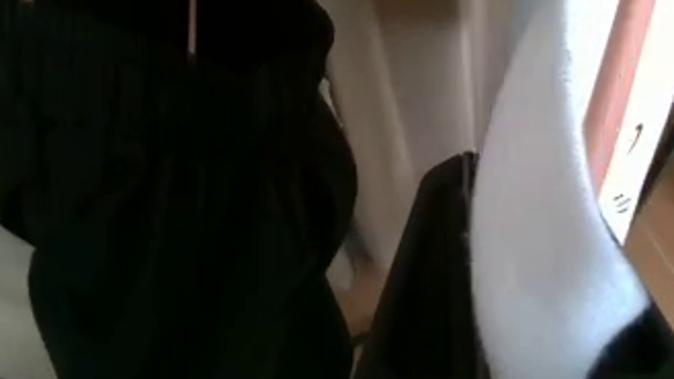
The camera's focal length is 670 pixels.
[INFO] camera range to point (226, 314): 293 mm.
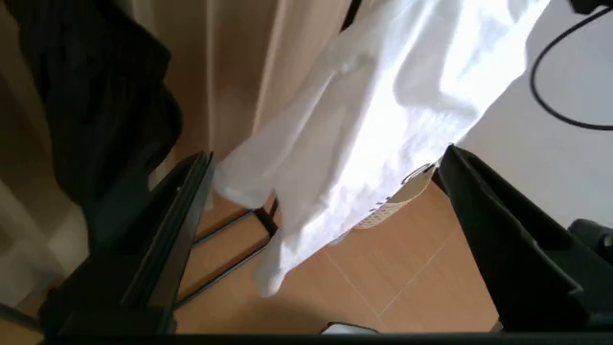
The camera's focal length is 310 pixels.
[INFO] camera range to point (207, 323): 1099 mm.
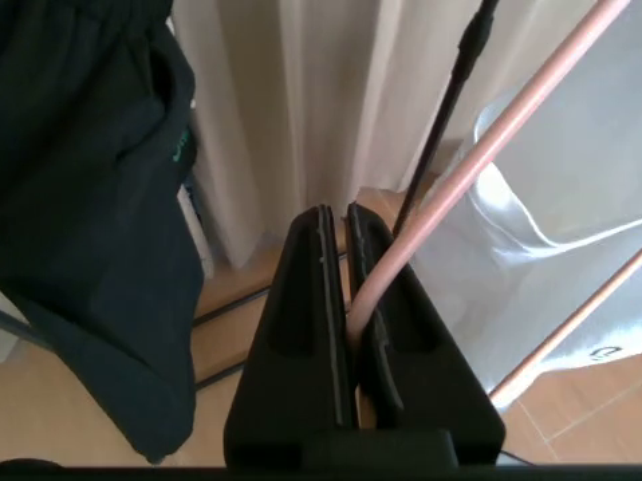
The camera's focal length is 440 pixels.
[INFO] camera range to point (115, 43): 271 mm.
